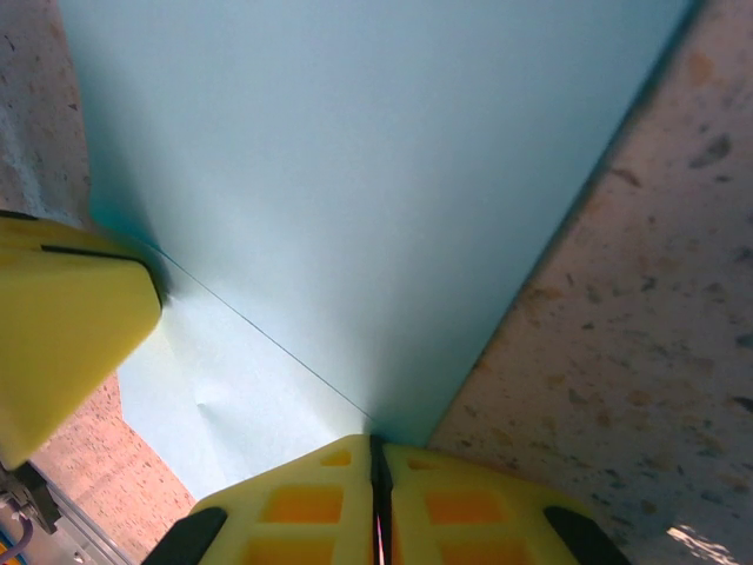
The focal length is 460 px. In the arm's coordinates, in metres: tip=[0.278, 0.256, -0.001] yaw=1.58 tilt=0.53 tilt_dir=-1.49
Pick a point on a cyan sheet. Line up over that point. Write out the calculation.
Cyan sheet: at (359, 170)
Going straight down, the gripper lands at: (385, 458)
Error right in the picture: about -0.002 m
Error up in the picture: about 0.058 m
Picture right, in the arm's axes = (cos(yaw), sin(yaw)) = (cos(1.58), sin(1.58)) = (-0.009, 1.000)
Picture up, in the arm's axes = (-sin(yaw), cos(yaw)) = (-1.000, -0.009)
Move = error right * picture right + error up * picture up = -0.002 * (-0.009, 1.000) + 0.058 * (-1.000, -0.009) = (-0.058, -0.003) m
Goal = tip + move = (0.278, 0.256) + (-0.058, -0.003) = (0.220, 0.253) m
Length of the move = sqrt((-0.058)^2 + (-0.003)^2) = 0.058 m
Already lined up (within 0.02 m)? 0.058 >= 0.02, so no
